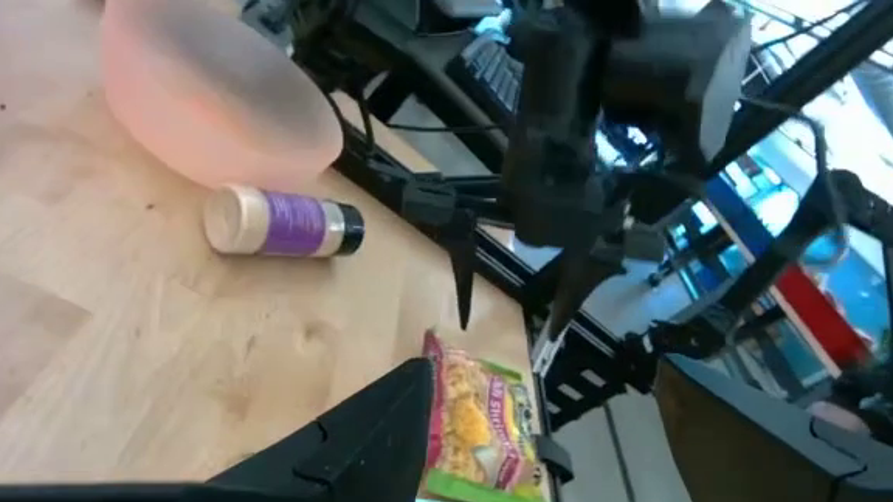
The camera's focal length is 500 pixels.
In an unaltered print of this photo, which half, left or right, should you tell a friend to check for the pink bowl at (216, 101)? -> left
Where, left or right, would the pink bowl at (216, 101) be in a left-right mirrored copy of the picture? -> right
